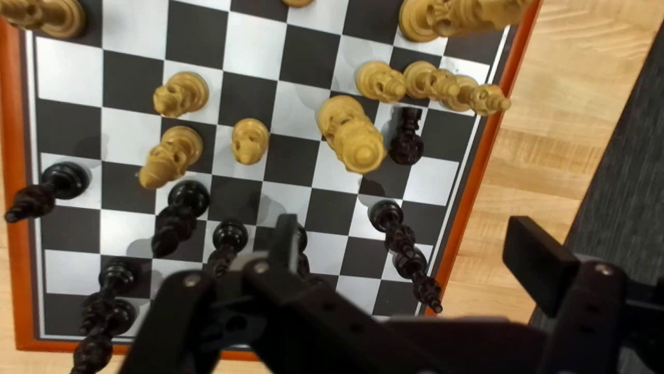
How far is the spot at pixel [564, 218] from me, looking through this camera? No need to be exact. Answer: I'd say 38 cm.
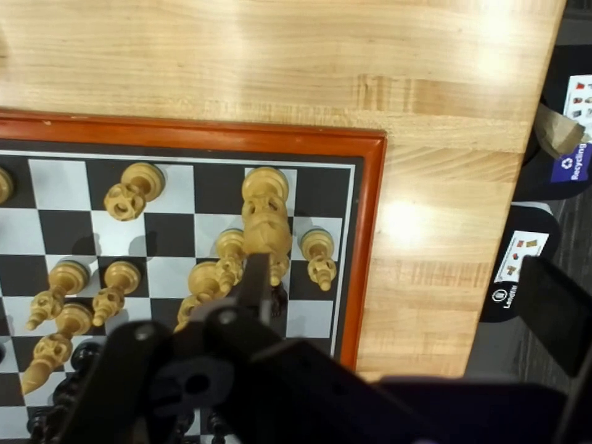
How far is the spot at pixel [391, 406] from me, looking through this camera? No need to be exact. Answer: I'd say 8 cm.
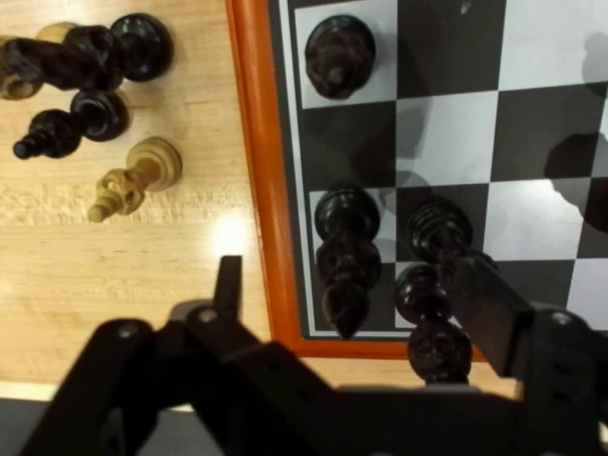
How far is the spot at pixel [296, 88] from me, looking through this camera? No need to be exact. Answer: I'd say 20 cm.
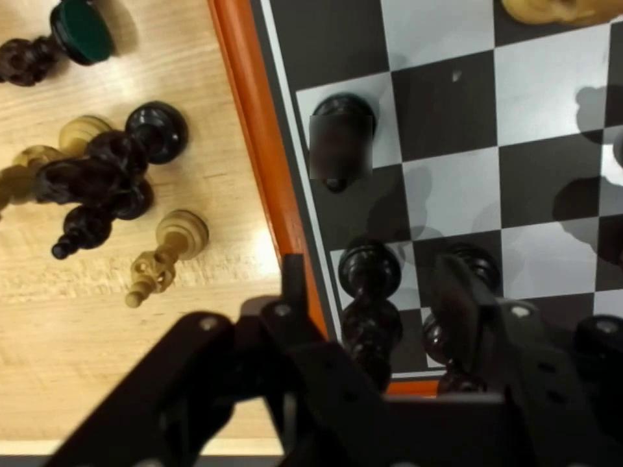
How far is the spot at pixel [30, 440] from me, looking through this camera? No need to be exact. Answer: I'd say 39 cm.
